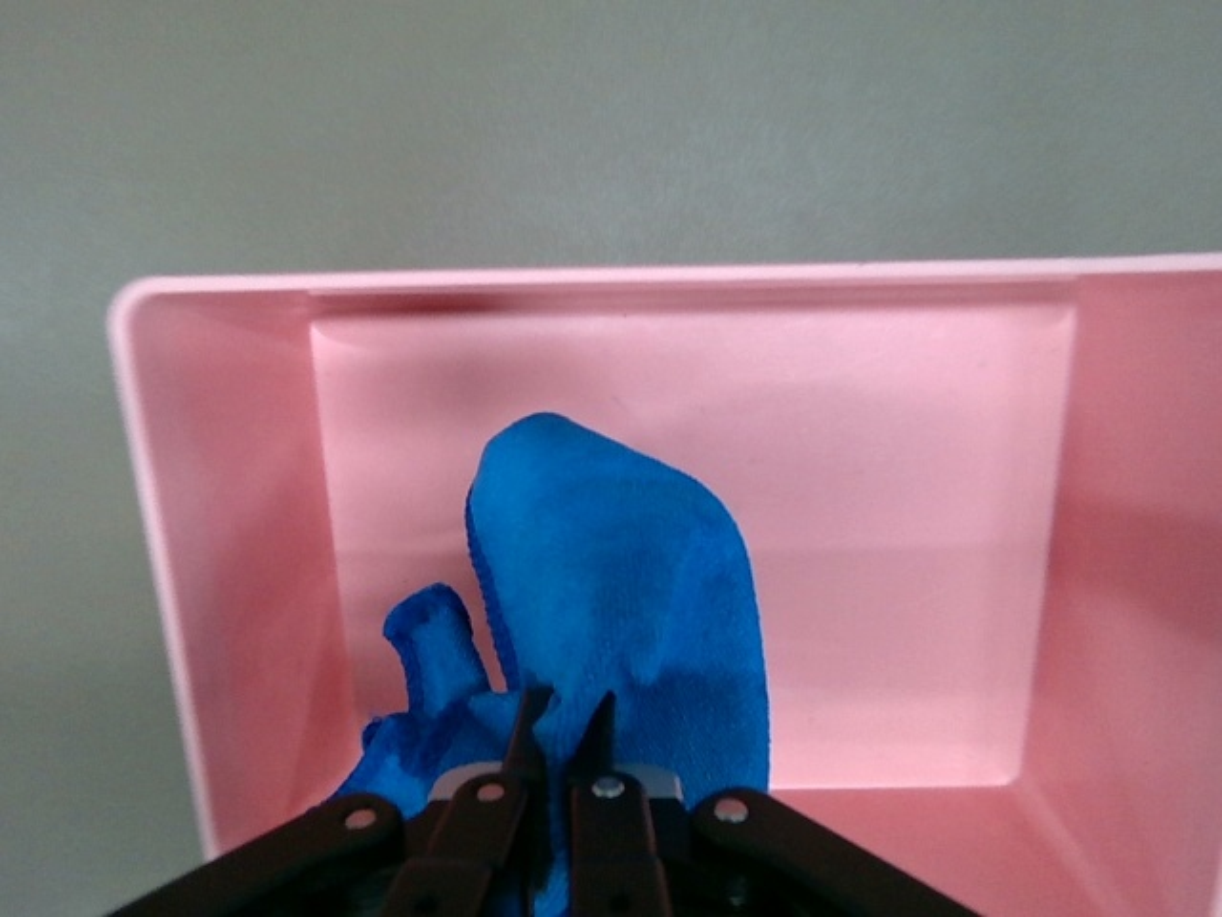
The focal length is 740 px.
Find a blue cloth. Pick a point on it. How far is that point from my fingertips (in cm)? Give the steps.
Where the fingertips would meet: pixel (566, 730), depth ≈ 16.4 cm
Blue cloth: pixel (613, 572), depth ≈ 14.9 cm
Ahead = object depth − fingertip depth = 14.9 − 16.4 = -1.5 cm
Right of the fingertips ≈ 1.0 cm
Down from the fingertips ≈ -3.7 cm
Total distance = √(ahead² + right² + down²) = √((-1.5)² + 1.0² + (-3.7)²) = 4.1 cm
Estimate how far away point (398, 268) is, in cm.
28.3
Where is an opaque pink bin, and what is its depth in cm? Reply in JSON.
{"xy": [961, 459], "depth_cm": 29.8}
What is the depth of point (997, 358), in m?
0.288
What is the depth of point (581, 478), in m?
0.165
